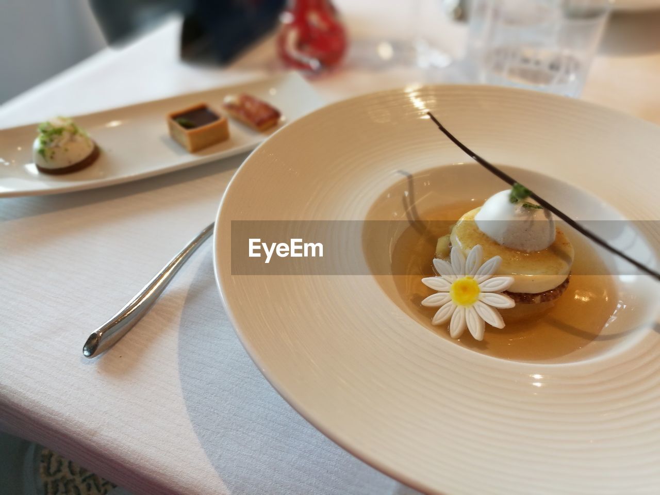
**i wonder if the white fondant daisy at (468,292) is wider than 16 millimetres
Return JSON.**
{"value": true}

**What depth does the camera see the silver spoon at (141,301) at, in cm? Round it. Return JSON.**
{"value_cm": 27}

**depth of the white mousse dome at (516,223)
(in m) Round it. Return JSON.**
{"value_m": 0.28}

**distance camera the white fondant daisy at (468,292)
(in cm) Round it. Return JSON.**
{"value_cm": 27}

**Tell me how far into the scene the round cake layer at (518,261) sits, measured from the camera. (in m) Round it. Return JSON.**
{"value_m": 0.28}

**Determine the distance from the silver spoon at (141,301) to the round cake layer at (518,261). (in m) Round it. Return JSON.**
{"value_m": 0.16}

